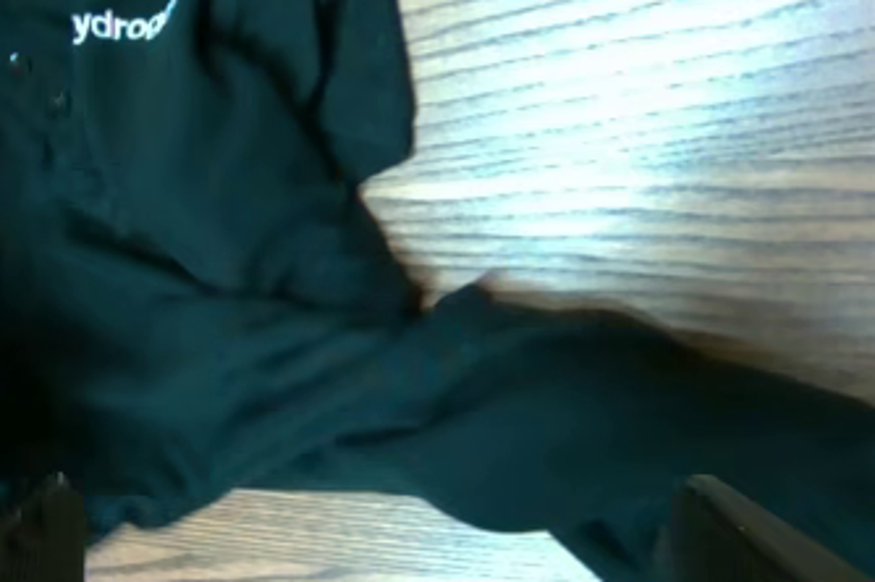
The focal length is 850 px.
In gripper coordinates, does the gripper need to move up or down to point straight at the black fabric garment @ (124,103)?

down

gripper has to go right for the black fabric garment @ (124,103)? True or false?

False

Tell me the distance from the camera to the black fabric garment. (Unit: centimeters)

33.9

